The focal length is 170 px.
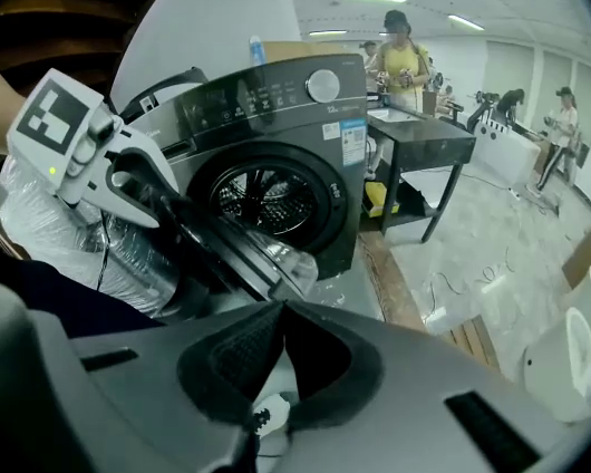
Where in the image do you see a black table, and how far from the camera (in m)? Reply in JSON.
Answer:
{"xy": [424, 155], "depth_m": 0.579}

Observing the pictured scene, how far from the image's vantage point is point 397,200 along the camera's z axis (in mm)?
993

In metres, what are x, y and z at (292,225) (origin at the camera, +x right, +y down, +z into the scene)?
(-0.011, -0.043, 0.677)

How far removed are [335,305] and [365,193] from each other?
684 mm

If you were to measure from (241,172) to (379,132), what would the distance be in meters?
0.682

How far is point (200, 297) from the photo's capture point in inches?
29.82

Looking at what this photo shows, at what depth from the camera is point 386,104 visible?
0.987m

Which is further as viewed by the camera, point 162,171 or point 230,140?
point 230,140

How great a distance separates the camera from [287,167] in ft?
1.256

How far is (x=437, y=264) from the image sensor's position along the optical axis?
1032 millimetres

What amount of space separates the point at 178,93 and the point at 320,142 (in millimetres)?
317

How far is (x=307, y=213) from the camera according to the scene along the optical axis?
2.062ft

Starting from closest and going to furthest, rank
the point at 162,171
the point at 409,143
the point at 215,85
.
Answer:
the point at 162,171 → the point at 215,85 → the point at 409,143

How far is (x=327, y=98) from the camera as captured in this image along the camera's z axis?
25.7 cm

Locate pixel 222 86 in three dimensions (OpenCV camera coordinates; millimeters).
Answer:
(-133, -278, 224)

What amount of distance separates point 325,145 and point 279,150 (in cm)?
10.3

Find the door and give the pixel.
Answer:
(236, 254)

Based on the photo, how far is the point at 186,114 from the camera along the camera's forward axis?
24.9 centimetres

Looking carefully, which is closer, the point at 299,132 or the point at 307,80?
the point at 307,80
